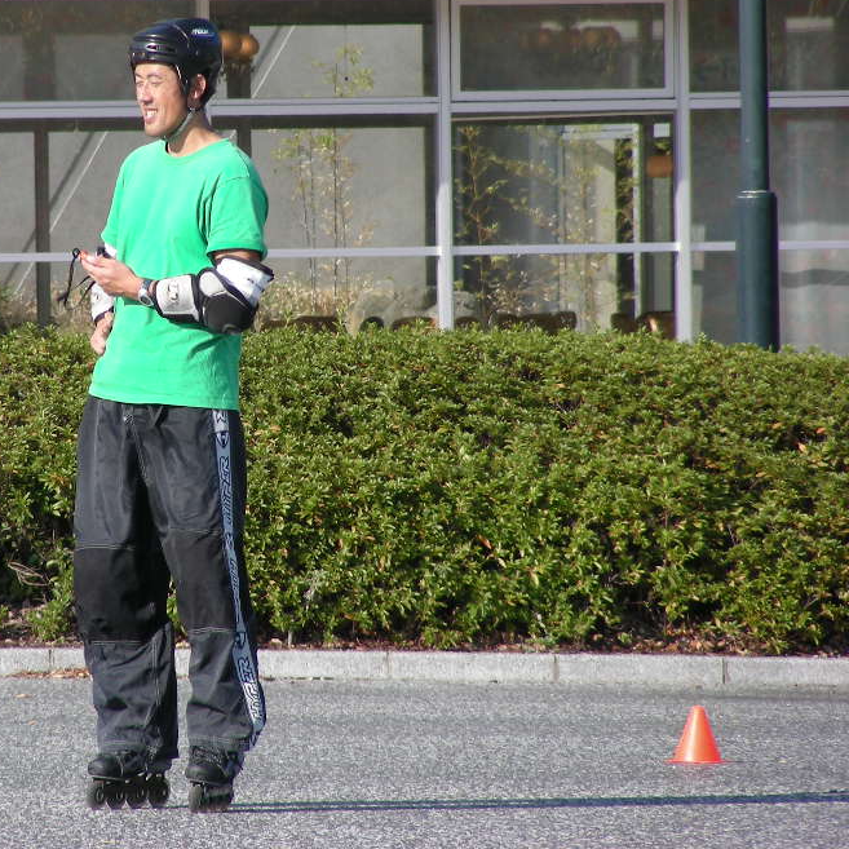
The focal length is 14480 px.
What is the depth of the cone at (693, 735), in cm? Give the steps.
Opposite edges: (696, 705), (696, 765)
Real size ≈ 15.3 cm
Size in pixels = 765 - 705 = 60 px
Depth = focal length × real size / size in pixels = 14480 × 15.3 / 60 = 3692.4 cm
